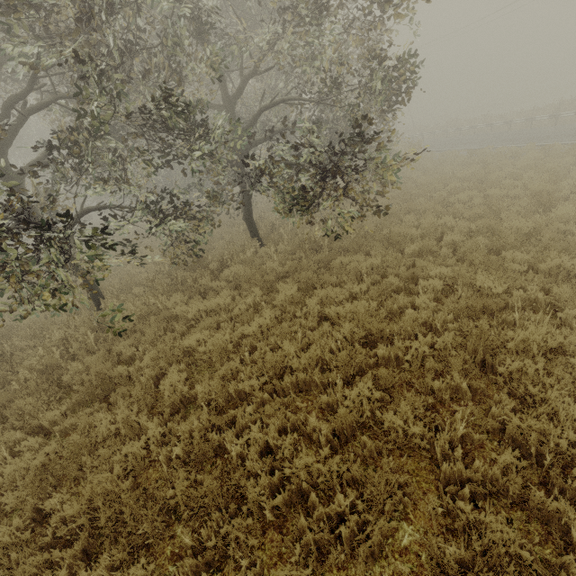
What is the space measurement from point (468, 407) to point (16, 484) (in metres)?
6.42

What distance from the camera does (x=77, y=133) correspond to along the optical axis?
20.0 ft

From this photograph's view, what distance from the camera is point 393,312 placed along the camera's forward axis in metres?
6.15

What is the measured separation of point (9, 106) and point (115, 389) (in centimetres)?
714

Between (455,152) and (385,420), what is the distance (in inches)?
901

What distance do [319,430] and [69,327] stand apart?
7.84m

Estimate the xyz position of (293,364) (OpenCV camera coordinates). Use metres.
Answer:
(0.10, 1.35, 5.11)

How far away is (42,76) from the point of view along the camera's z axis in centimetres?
662

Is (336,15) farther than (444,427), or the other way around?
(336,15)

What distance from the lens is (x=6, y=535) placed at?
334cm

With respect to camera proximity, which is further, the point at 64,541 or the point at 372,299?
the point at 372,299

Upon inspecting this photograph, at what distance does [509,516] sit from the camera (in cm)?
291

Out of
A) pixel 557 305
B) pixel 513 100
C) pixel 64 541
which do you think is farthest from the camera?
pixel 513 100

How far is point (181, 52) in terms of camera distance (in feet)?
21.9

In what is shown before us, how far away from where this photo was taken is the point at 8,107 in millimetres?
6840

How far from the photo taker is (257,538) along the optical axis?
3.16 meters

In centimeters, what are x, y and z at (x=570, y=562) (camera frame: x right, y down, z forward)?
(242, 236, 247)

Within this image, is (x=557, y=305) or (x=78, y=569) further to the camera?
(x=557, y=305)

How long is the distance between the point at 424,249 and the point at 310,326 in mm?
4117

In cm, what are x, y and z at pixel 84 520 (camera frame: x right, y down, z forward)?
(-246, 281, 347)

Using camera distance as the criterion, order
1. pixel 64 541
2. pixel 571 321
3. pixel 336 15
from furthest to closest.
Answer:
pixel 336 15 → pixel 571 321 → pixel 64 541

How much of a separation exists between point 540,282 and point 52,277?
8921mm

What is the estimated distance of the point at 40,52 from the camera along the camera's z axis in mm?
5641
